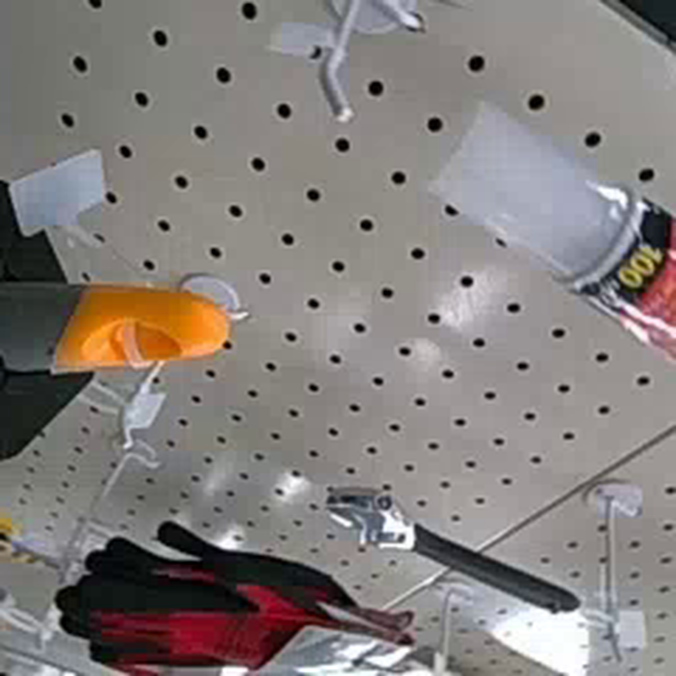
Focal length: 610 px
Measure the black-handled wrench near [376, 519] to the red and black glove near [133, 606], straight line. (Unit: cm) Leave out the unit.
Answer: 17.3
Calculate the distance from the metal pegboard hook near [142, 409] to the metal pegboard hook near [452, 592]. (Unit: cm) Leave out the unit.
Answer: 35.2
